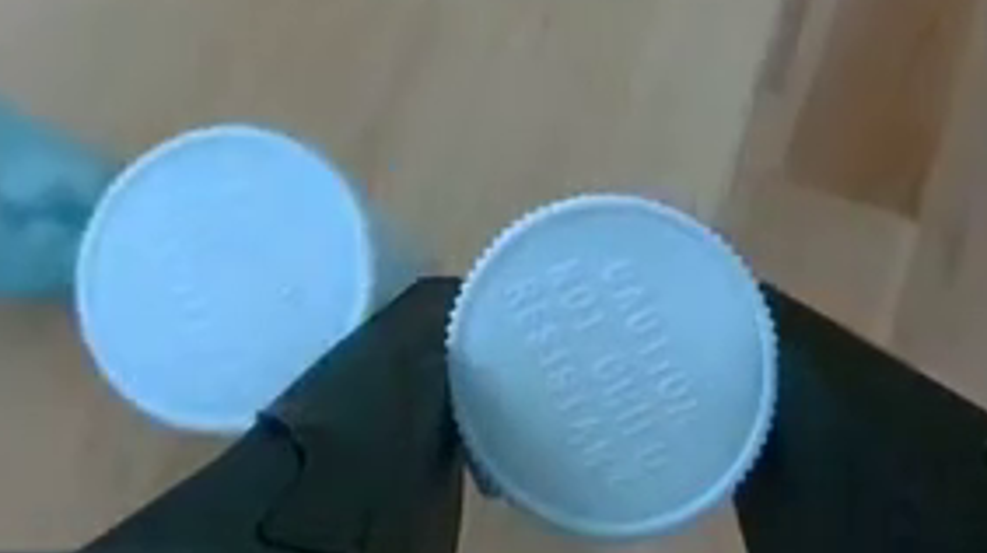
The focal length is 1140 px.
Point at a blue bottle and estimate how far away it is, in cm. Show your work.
Position in the image: (610, 365)
Edges: (610, 194), (610, 537)
Span in the image = 537 - 194 = 343 px
True span ~ 2.6 cm
Distance = focal length * true span / span in the image = 1140 * 2.6 / 343 = 8.6 cm
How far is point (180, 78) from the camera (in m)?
0.161
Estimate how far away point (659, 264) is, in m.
0.089
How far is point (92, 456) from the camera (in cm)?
14.7
